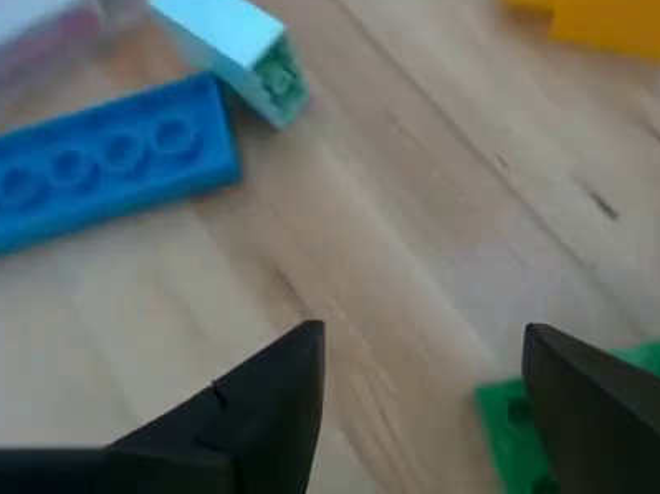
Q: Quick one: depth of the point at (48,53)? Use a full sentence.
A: The camera's distance to the point at (48,53) comes out to 18.0 cm.
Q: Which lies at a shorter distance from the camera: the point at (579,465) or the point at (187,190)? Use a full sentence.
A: Looking at the point at (579,465) and the point at (187,190), what sits nearer the lens is the point at (579,465).
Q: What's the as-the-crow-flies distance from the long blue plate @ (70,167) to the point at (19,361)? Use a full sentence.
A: The real-world distance between the long blue plate @ (70,167) and the point at (19,361) is approximately 5.8 cm.
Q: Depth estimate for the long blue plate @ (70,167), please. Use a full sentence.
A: The range from the camera to the long blue plate @ (70,167) is 16.6 cm.
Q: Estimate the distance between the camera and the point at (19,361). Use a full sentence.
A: The scene depth at the point at (19,361) is 16.1 cm.
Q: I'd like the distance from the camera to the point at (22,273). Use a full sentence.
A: Measured from the camera, the point at (22,273) is 16.9 cm away.
